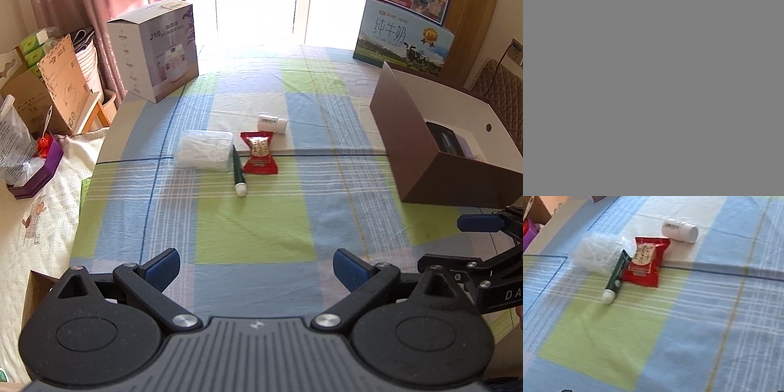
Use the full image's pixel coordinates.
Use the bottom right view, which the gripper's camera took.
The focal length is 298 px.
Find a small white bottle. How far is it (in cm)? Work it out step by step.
Position in the image: (680, 231)
Opposite edges: (661, 226), (698, 235)
Span in the image = sqrt((698 - 661)^2 + (235 - 226)^2) = 38 px
Physical span ≈ 5.1 cm
Distance from the camera = focal length * physical span / span in the image = 298 * 5.1 / 38 = 40.0 cm
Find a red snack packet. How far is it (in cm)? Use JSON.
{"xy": [645, 262], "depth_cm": 36.5}
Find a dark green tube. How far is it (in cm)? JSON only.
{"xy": [617, 277], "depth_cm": 37.4}
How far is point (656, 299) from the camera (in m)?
0.35
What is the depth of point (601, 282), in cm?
39.4
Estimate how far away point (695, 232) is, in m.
0.39
